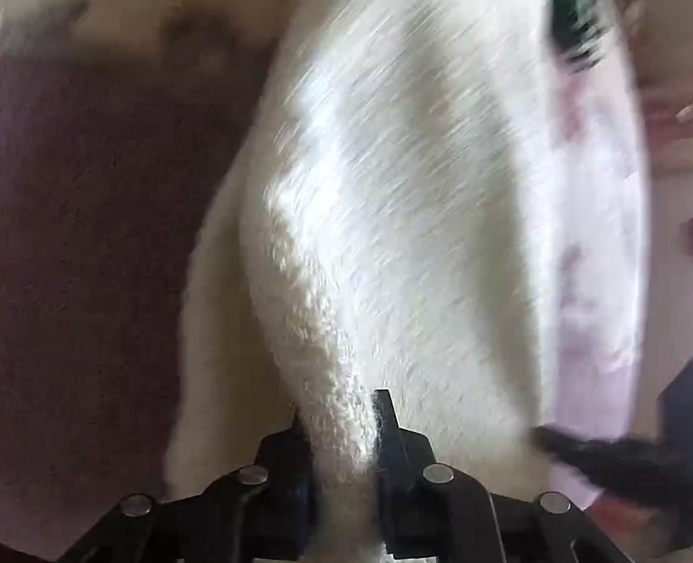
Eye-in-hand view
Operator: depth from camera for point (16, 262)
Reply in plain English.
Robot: The z-distance from the camera to point (16, 262) is 13.1 cm.
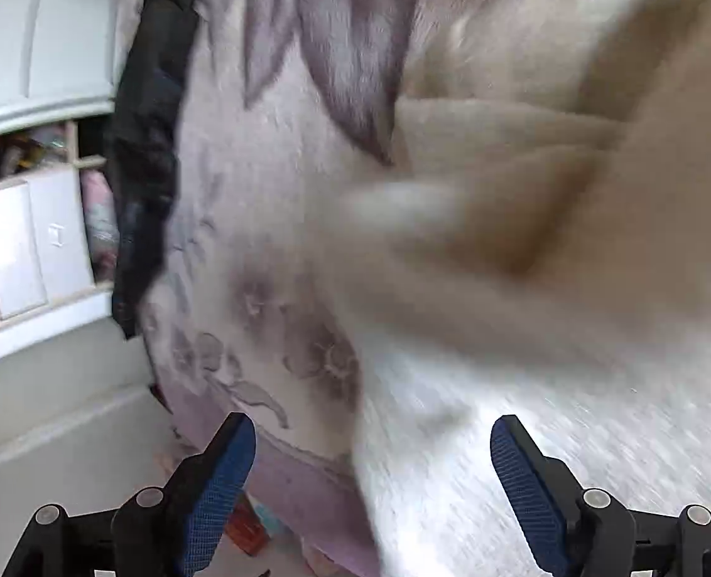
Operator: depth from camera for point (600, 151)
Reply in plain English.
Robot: The z-distance from the camera to point (600, 151) is 11.8 cm.
